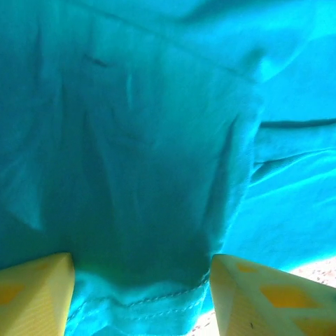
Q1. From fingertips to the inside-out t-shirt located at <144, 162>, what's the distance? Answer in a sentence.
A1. The inside-out t-shirt located at <144, 162> lies roughly 3.7 centimetres from the fingertips.

